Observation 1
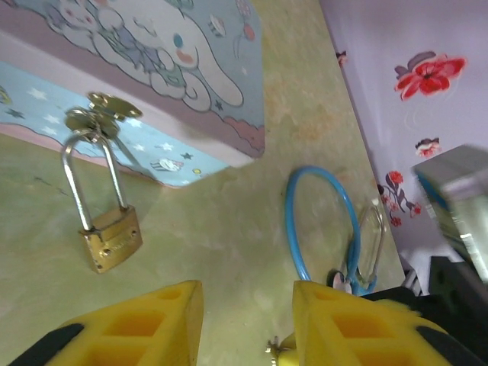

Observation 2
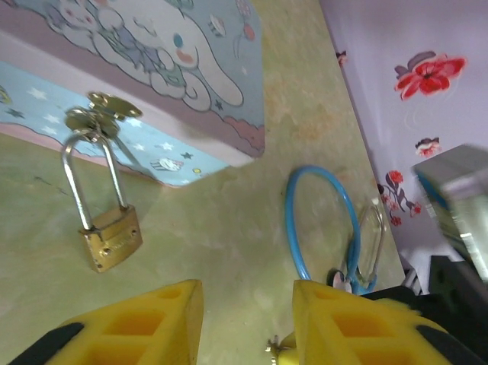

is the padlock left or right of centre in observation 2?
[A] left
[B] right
[A] left
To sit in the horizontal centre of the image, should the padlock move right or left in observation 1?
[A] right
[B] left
[A] right
